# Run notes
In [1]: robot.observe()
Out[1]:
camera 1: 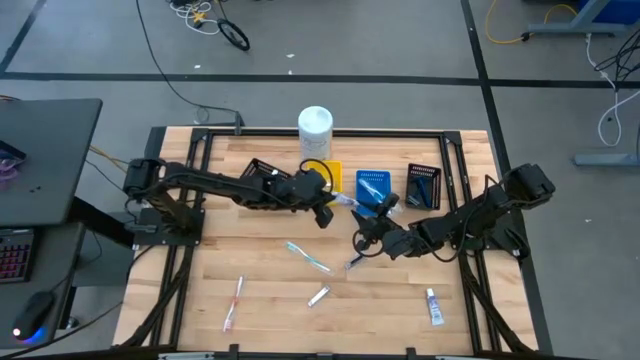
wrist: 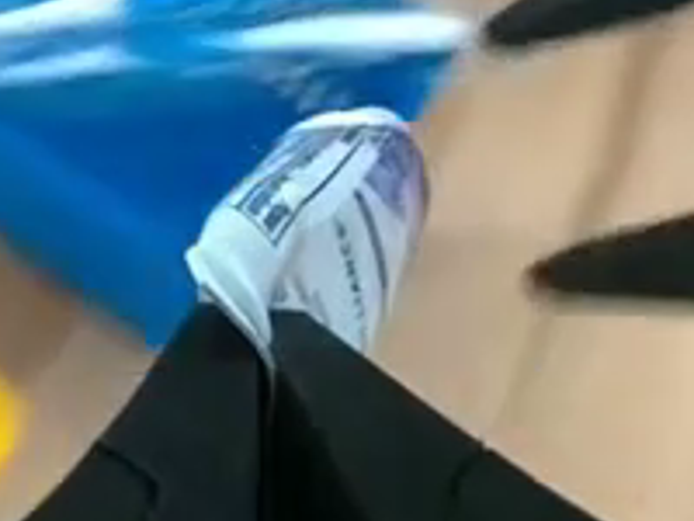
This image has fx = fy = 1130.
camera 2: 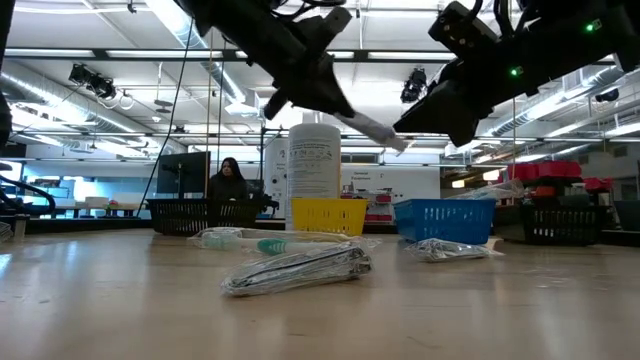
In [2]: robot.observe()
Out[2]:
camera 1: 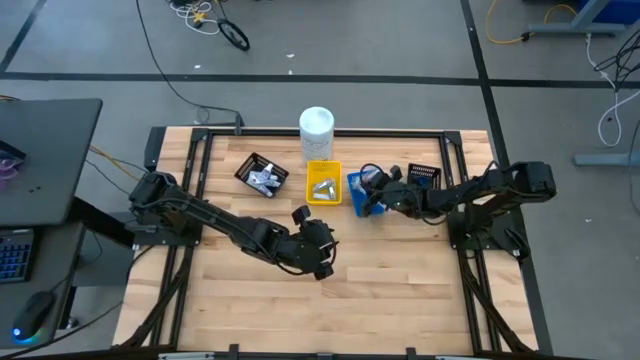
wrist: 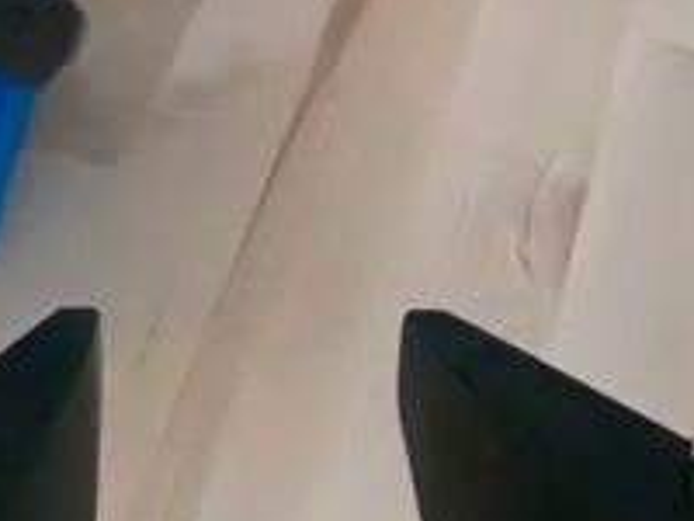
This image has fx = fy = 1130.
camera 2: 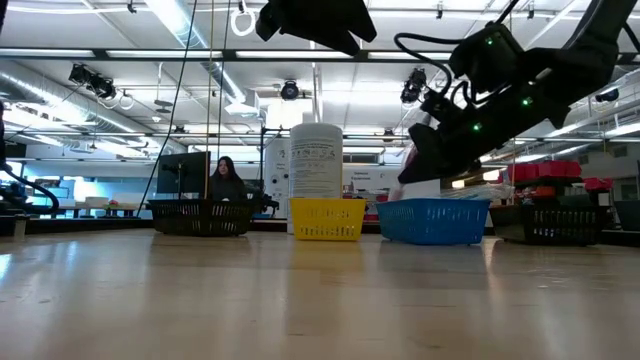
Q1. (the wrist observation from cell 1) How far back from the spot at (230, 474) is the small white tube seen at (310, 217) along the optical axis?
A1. around 52 mm

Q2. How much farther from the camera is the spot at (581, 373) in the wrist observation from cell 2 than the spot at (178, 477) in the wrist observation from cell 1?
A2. 257 mm

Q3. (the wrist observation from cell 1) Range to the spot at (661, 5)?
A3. around 155 mm

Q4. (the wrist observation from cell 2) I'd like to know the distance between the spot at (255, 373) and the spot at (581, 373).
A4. around 90 mm

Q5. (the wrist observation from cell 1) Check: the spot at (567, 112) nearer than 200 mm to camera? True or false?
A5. false

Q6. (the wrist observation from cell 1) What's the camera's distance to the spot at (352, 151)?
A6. around 148 mm

